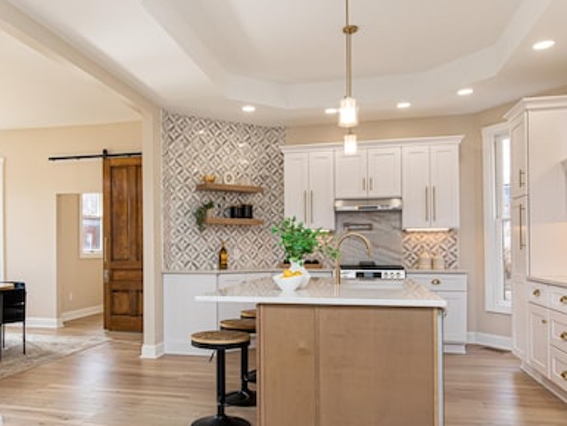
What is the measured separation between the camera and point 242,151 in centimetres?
639

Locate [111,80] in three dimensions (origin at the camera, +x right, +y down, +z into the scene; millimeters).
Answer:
(-1589, -1217, 4510)

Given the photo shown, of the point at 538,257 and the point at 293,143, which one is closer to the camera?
the point at 538,257

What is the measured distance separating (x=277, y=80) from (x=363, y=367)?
149 inches

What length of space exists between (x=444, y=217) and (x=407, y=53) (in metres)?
1.97

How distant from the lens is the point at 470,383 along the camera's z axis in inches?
174

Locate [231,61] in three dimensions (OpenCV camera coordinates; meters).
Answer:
(-0.52, -1.51, 5.00)

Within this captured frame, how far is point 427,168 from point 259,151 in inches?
81.2

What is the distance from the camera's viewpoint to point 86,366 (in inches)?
190

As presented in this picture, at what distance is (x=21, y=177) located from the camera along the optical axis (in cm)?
732

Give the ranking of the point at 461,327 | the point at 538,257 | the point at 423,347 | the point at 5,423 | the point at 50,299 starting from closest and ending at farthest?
the point at 423,347
the point at 5,423
the point at 538,257
the point at 461,327
the point at 50,299

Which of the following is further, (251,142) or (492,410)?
(251,142)

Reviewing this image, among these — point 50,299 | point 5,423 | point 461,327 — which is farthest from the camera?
point 50,299

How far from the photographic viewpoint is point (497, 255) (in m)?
6.00

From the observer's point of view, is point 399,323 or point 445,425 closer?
point 399,323

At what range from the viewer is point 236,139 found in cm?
636

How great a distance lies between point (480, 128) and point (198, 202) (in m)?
3.46

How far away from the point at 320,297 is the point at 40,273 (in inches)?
233

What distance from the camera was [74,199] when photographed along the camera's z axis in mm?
8005

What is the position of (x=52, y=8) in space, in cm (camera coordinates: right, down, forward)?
(-155, -137, 328)

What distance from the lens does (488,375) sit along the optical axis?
4718 millimetres

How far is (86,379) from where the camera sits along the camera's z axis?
432 centimetres

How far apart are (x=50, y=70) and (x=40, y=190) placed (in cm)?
300
